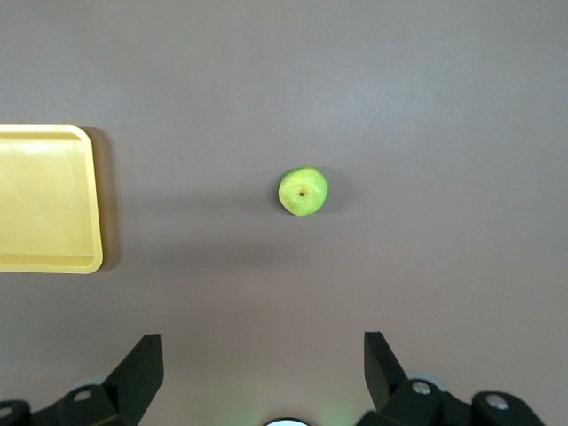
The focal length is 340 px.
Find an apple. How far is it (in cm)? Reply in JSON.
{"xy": [303, 191], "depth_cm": 52.1}
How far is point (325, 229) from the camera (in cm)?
60.1
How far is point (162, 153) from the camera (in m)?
0.593
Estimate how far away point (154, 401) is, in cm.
69.9
